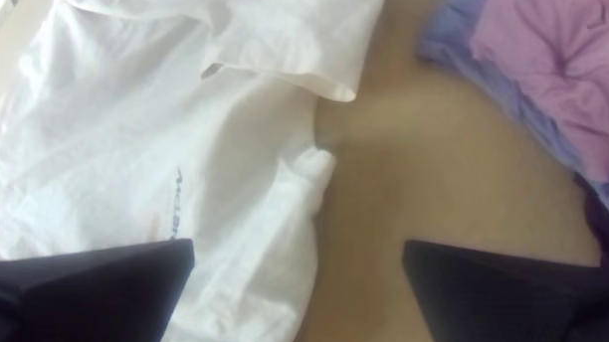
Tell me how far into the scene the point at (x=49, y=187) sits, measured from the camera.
About 316 mm.
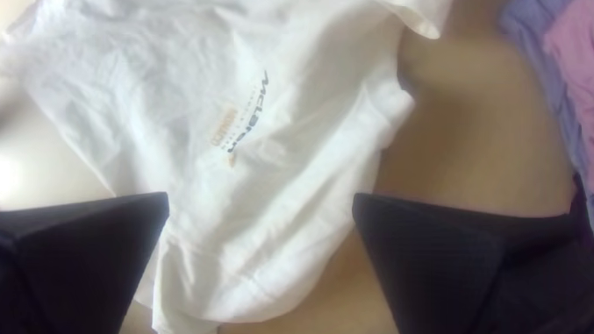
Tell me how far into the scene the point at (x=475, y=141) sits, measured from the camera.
About 241 mm.
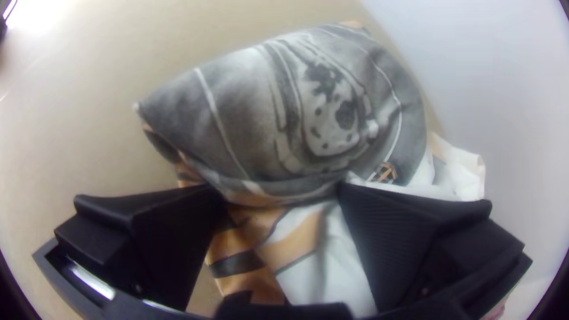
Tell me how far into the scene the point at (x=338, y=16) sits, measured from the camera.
About 201 mm.
